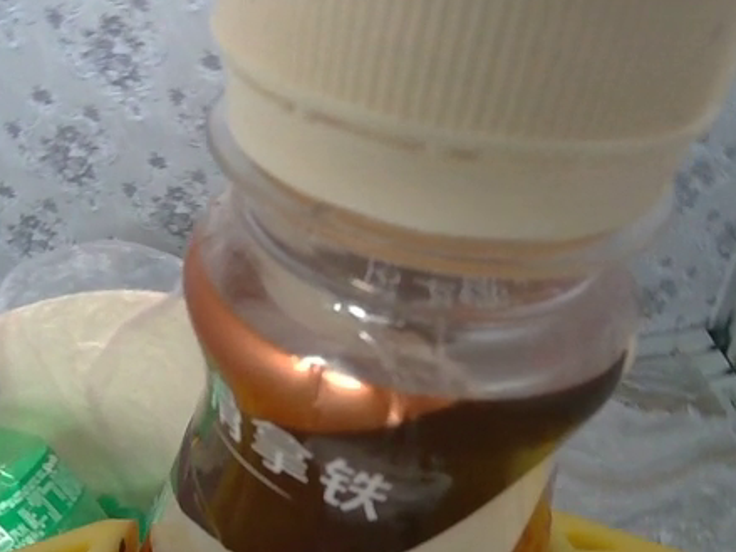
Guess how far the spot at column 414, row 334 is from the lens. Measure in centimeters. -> Approx. 6.1 cm.
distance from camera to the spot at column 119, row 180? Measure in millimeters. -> Approx. 472 mm.
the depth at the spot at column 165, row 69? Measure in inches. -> Approx. 16.7 in.
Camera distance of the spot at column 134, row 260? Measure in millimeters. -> Approx. 326 mm.
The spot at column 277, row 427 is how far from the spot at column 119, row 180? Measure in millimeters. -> Approx. 456 mm.
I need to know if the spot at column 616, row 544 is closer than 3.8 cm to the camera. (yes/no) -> No.
